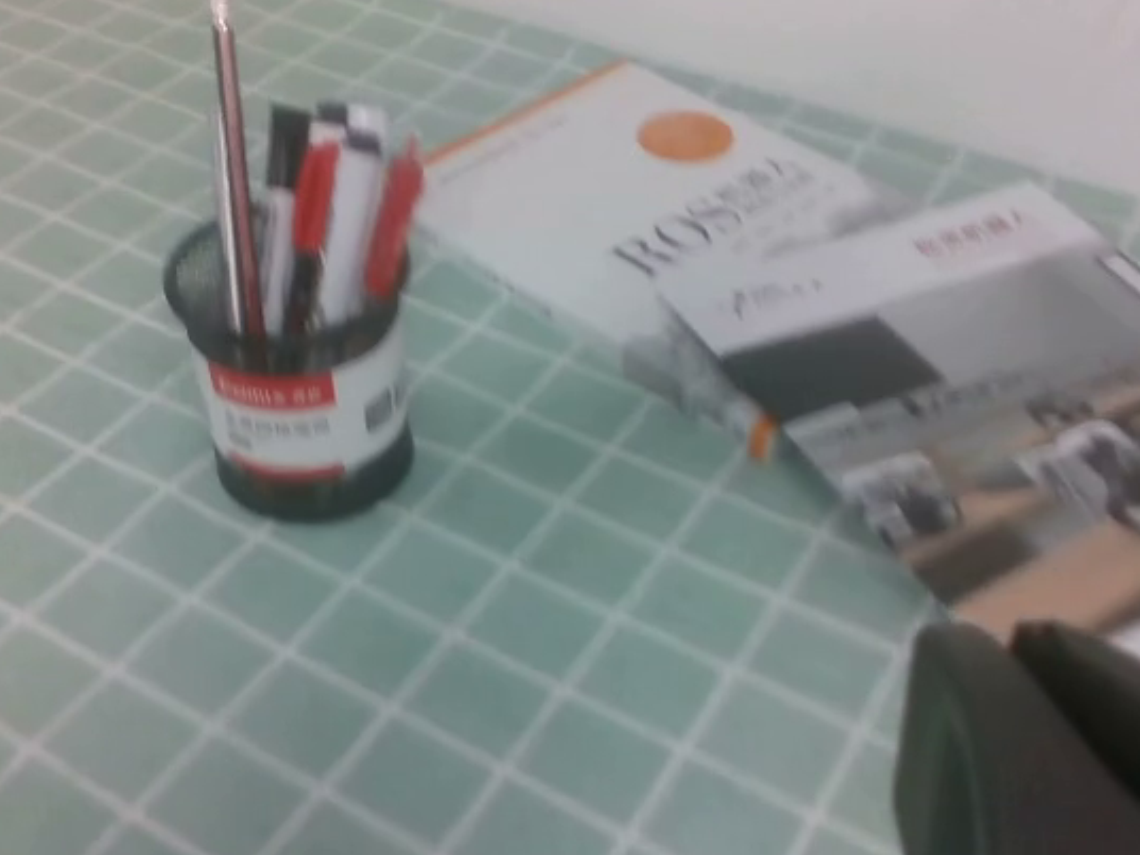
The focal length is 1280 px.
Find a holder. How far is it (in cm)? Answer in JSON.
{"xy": [307, 411], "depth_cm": 48.4}
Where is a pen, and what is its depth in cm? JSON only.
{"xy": [322, 162], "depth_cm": 46.1}
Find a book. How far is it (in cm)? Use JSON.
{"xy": [968, 360], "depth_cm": 55.9}
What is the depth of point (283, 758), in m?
0.447
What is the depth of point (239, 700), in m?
0.464
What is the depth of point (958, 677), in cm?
10.3
